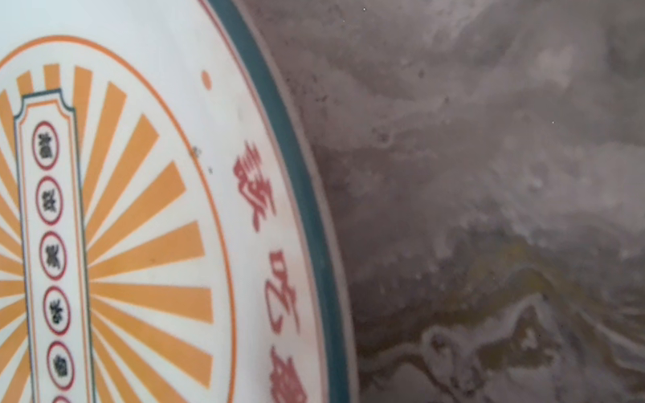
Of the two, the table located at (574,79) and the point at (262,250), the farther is the point at (262,250).
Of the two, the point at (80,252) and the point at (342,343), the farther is the point at (80,252).
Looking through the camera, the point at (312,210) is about 8.2 centimetres away.
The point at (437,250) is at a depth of 9.9 centimetres.
